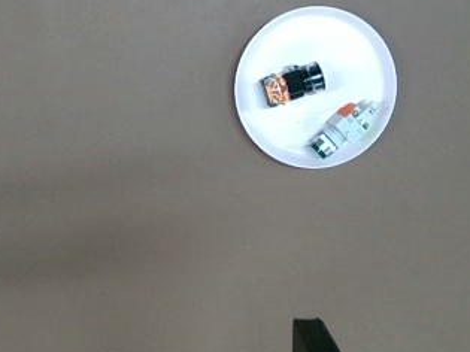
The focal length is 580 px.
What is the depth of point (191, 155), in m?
0.683
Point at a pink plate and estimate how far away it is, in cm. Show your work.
Location: (276, 132)
Edge pixels: (241, 124), (388, 51)
Apparent size = √((388 - 241)² + (124 - 51)²) = 164 px
Actual size ≈ 18.5 cm
Depth = focal length · actual size / apparent size = 580 · 18.5 / 164 = 65.4 cm
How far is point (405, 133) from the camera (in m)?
0.677
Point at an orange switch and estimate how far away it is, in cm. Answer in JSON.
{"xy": [291, 84], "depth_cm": 64.9}
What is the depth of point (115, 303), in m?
0.705
